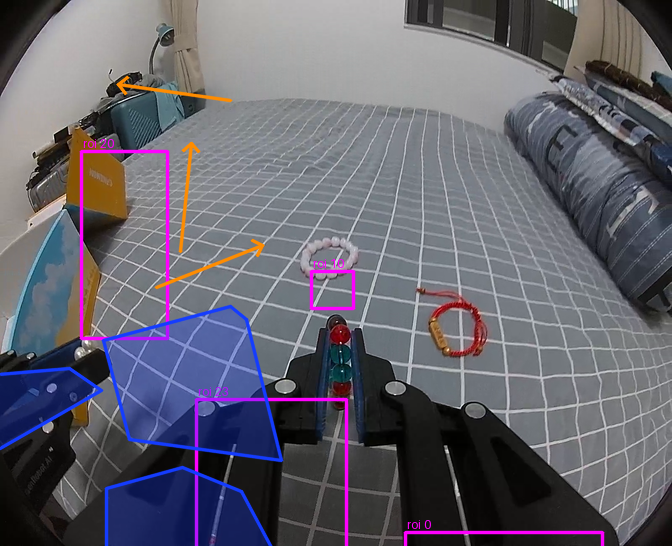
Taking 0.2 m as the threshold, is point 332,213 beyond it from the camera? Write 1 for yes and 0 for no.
1
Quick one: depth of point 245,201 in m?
Close to 0.41 m.
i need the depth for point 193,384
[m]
About 0.18 m.
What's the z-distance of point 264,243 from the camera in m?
Somewhere near 0.32 m.
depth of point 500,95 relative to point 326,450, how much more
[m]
The gap is 0.54 m.
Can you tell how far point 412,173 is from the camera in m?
The camera is 0.54 m from point 412,173.
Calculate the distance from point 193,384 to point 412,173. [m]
My estimate is 0.56 m.
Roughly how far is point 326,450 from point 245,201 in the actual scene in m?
Straight line: 0.39 m.
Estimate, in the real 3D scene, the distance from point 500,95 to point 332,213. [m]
I get 0.93 m.
